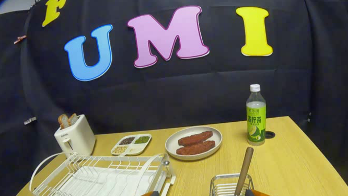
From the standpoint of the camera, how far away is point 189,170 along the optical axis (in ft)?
1.437

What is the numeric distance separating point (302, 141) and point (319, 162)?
123 mm

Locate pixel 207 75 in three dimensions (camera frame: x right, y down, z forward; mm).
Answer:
(146, -117, 747)

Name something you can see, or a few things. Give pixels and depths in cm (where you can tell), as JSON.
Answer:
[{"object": "white wire dish rack", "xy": [94, 181]}, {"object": "white toaster", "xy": [74, 136], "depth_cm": 59.8}, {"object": "green-labelled bottle", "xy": [256, 116], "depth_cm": 44.7}, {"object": "small divided dish", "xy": [131, 144], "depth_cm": 64.8}, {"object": "wooden table", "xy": [293, 176], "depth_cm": 29.2}, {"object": "wooden handle", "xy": [244, 169], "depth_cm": 24.4}]

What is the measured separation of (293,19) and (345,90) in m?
0.474

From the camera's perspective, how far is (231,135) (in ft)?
1.852

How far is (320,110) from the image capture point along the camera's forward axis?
25.77 inches

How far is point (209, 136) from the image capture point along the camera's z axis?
0.579 meters

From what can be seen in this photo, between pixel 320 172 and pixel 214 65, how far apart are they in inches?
24.48

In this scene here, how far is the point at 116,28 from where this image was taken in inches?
29.21

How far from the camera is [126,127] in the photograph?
33.98 inches

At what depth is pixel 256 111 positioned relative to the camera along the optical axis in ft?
1.460

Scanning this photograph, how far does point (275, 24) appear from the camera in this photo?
644 millimetres

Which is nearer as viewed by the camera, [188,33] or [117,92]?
[188,33]

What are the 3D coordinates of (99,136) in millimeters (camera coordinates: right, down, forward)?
(-412, 220, 848)

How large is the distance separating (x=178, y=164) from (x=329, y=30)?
0.958 meters

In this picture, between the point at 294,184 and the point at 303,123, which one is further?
the point at 303,123

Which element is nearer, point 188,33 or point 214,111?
point 188,33
